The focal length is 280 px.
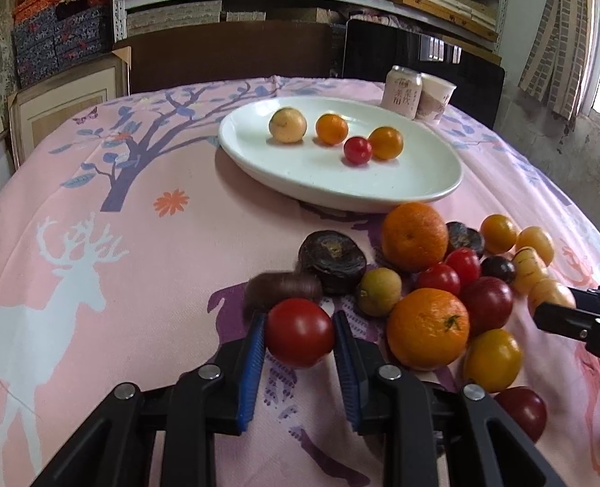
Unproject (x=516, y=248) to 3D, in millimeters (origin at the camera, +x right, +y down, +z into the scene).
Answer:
(198, 3, 202)

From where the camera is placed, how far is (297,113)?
274 millimetres

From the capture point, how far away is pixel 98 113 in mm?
389

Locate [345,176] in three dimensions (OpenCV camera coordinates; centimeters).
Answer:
(4.3, -6.3, 25.6)

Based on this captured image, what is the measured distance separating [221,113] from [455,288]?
1.198 ft

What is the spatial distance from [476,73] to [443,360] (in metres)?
1.543

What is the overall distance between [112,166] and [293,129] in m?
0.207

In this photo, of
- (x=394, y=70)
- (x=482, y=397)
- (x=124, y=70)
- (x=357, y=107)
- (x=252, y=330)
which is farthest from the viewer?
(x=124, y=70)

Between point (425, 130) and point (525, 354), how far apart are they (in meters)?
0.285

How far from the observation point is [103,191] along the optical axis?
225 mm

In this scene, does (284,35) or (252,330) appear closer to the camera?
(252,330)

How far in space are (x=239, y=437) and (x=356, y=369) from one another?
73 millimetres

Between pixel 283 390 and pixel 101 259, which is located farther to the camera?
pixel 101 259

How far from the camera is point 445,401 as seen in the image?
69 mm

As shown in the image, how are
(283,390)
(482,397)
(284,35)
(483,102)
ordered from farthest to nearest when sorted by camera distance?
(483,102) > (284,35) > (283,390) > (482,397)

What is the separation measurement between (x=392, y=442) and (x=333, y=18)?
55.04 inches

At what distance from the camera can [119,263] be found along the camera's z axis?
169mm

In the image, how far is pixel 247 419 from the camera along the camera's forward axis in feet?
0.230

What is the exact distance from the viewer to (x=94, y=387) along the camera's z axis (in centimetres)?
10.6

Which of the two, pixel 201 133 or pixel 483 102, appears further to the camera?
pixel 483 102

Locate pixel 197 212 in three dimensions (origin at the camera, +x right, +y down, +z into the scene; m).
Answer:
(-0.081, -0.025, 0.211)

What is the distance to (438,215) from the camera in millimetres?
171

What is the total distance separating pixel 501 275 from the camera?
0.168 metres
